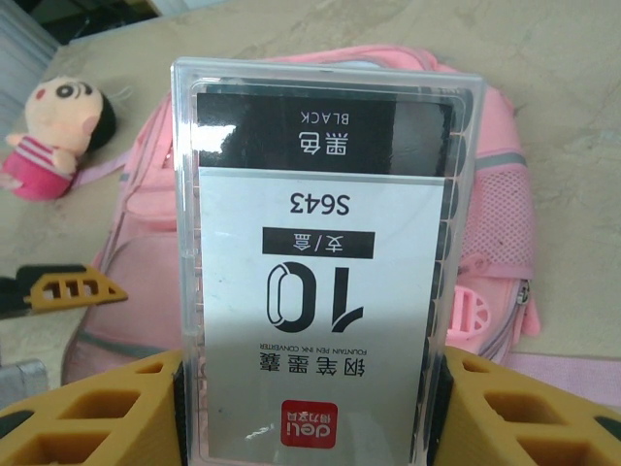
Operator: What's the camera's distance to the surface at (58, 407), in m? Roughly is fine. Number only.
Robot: 0.07
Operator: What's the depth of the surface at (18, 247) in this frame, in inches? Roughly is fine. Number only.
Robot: 21
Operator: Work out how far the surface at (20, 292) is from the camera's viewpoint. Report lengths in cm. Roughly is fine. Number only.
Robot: 21
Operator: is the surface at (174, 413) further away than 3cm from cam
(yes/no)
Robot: yes
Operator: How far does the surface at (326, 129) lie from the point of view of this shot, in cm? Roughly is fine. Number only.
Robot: 7
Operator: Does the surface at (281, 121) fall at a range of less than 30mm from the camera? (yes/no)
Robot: no
